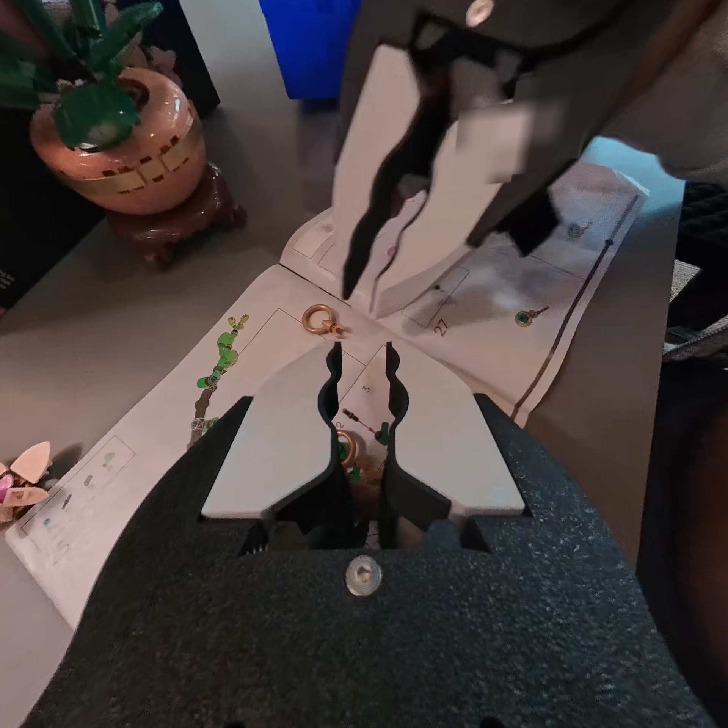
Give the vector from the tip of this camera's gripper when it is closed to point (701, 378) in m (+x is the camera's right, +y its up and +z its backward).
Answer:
(0.241, -0.020, -0.074)

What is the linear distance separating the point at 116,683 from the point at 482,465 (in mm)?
70

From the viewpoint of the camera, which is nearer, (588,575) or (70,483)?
(588,575)

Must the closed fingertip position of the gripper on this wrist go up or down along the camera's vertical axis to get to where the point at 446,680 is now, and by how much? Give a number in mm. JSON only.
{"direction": "down", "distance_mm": 50}

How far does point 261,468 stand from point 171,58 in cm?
31.3

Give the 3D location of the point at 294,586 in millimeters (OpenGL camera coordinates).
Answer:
(-11, -35, -49)

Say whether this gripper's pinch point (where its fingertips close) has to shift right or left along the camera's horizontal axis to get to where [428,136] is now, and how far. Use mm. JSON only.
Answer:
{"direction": "right", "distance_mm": 25}

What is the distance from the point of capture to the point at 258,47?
1.017 ft

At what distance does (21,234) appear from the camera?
0.619 feet

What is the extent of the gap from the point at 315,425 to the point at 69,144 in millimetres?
154

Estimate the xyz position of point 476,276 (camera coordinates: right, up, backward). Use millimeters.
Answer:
(70, 55, -192)

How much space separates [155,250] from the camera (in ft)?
0.631

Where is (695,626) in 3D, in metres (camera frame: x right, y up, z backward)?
(0.173, -0.138, -0.160)

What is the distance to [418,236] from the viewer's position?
119mm

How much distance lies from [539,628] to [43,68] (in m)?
0.258

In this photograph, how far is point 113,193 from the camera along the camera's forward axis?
0.515 feet

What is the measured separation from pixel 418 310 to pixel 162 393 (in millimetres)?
155

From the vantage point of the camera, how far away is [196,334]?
18.6cm

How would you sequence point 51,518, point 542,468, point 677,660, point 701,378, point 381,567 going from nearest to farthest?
point 381,567
point 542,468
point 51,518
point 677,660
point 701,378

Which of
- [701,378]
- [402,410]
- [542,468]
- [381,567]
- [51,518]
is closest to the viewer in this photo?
[381,567]

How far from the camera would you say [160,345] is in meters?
0.184

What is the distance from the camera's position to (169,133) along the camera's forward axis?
0.154 m

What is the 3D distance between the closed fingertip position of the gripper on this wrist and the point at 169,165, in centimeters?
14.0

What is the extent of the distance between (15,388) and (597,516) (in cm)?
27.5

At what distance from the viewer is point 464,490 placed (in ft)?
0.219

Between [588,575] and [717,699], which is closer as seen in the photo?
[588,575]

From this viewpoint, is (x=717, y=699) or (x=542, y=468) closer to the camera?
(x=542, y=468)
